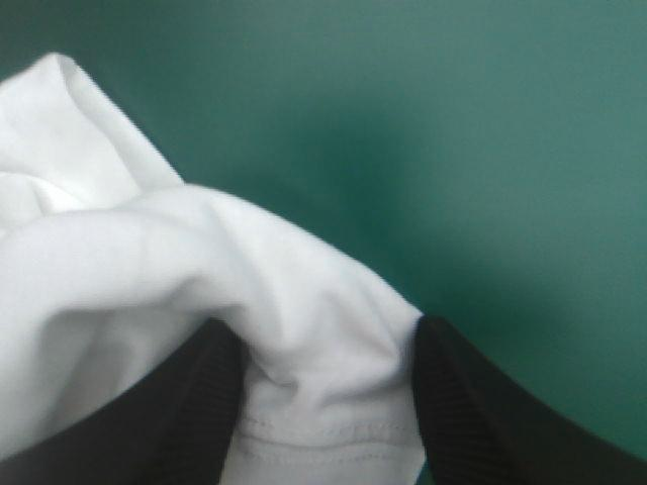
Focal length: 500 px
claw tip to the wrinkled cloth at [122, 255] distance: 5 cm
